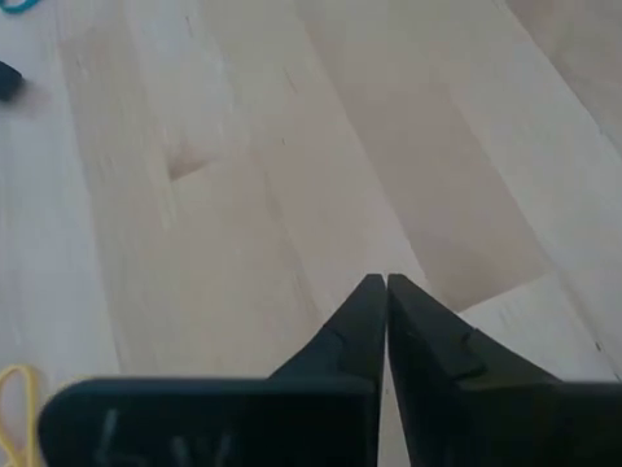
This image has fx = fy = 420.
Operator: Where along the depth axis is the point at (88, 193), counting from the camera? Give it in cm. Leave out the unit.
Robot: 22.8
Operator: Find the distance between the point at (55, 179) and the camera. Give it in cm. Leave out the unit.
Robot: 23.8
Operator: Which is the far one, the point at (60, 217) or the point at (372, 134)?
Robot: point at (60, 217)
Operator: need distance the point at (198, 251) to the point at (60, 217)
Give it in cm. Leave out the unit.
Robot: 8.6
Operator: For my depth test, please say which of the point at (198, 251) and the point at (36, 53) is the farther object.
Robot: point at (36, 53)
